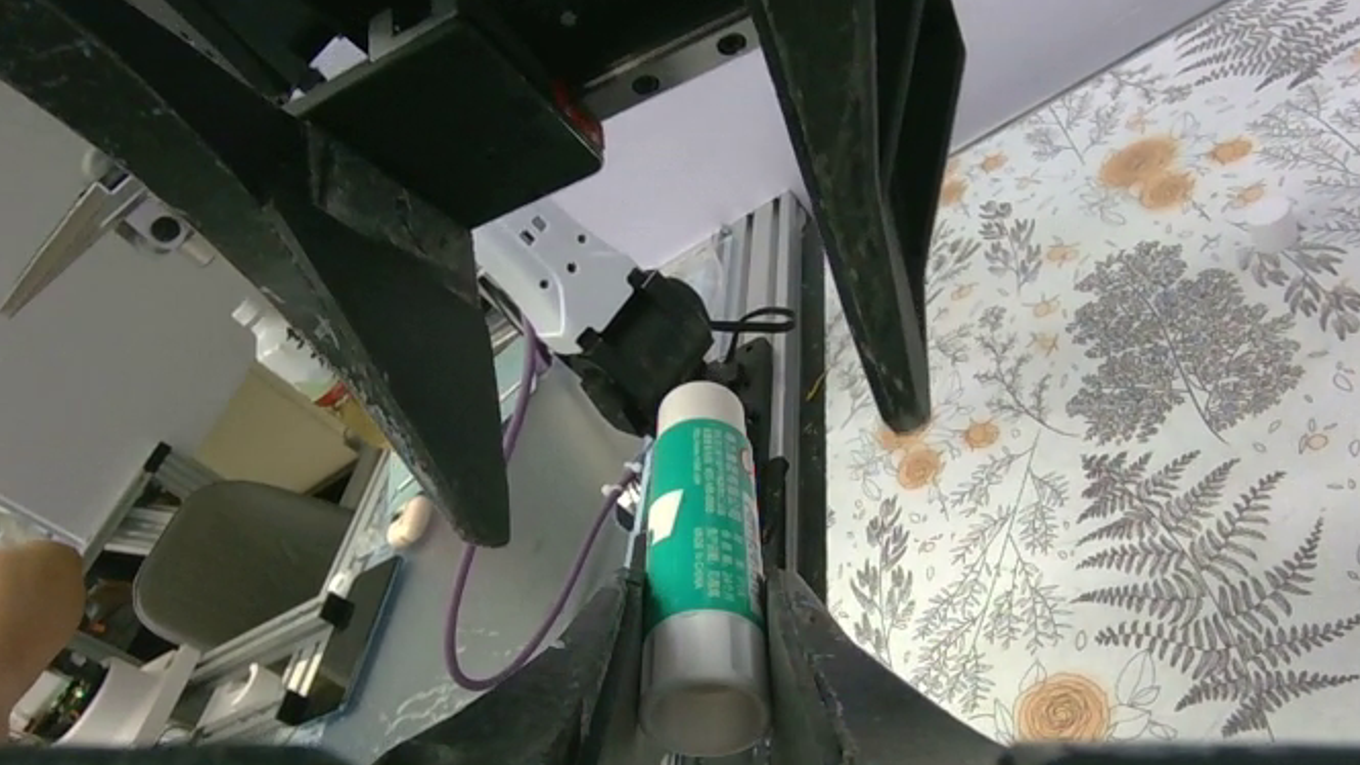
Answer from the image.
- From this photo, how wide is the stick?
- ~1.9 cm
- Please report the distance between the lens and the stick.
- ~13.7 cm
